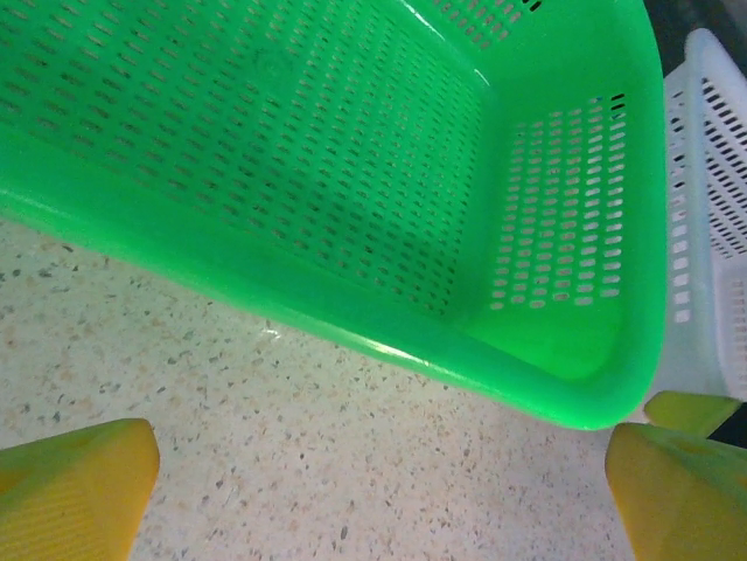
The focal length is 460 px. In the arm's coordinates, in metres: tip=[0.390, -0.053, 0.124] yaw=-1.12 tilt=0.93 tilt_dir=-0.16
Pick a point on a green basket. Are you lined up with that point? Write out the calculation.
Green basket: at (304, 297)
Spot straight below the gripper: (211, 419)
Offset right in the picture ≈ -0.010 m (measured parallel to the ground, though from here the point appears right of the landing spot)
Offset up in the picture ≈ 0.033 m
Picture right, in the arm's axes = (cos(yaw), sin(yaw)) = (cos(-1.12), sin(-1.12)) = (0.436, -0.900)
Picture up, in the arm's axes = (-sin(yaw), cos(yaw)) = (0.900, 0.436)
Move = offset right × picture right + offset up × picture up = -0.010 × (0.436, -0.900) + 0.033 × (0.900, 0.436) = (0.025, 0.023) m
Target = tip + move = (0.390, -0.053) + (0.025, 0.023) = (0.415, -0.030) m
Length of the move = √(0.025² + 0.023²) = 0.034 m
Lined up (within 0.02 m)? 0.034 ≥ 0.02, so no
